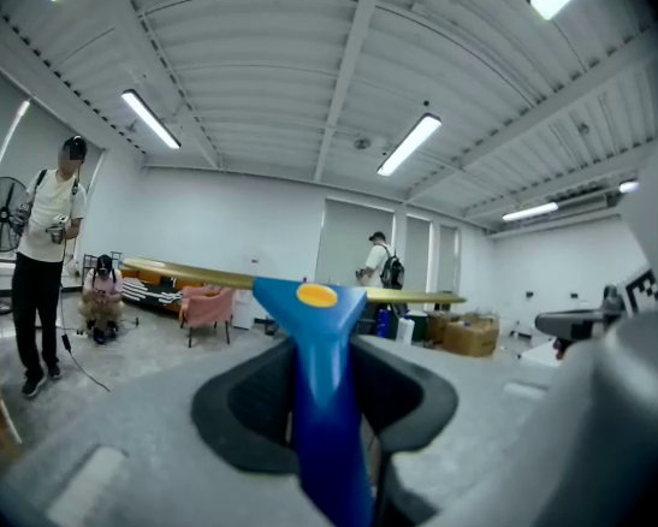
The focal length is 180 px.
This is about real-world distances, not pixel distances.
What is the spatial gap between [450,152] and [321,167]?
192.0 centimetres

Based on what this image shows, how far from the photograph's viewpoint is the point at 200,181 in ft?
9.25

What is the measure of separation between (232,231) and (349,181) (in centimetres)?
234.8

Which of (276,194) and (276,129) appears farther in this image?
(276,194)

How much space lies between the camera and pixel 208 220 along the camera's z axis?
2857 mm

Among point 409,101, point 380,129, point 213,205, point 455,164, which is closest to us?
point 409,101

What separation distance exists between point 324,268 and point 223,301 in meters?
1.86

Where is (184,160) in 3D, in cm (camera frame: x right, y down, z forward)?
(-276.4, -194.8, 256.5)

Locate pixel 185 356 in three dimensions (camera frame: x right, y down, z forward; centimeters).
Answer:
(-145.5, 99.9, 147.1)

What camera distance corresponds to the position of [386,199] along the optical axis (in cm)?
365.8

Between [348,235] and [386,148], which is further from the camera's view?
[348,235]

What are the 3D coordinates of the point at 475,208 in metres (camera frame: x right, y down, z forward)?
(3.353, -1.179, 3.423)

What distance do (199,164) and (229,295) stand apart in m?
2.62

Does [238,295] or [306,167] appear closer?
[238,295]

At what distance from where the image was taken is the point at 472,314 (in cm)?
278.0

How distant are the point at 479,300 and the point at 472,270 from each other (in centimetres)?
85.8

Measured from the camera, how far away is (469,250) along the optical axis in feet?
13.16

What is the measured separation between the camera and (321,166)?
8.611ft

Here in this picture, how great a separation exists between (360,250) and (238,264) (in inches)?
90.26

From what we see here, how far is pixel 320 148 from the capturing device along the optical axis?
7.126 ft

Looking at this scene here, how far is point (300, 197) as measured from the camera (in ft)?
10.71

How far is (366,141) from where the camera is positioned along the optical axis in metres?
1.69

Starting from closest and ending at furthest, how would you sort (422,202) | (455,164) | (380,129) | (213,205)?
(380,129)
(455,164)
(213,205)
(422,202)
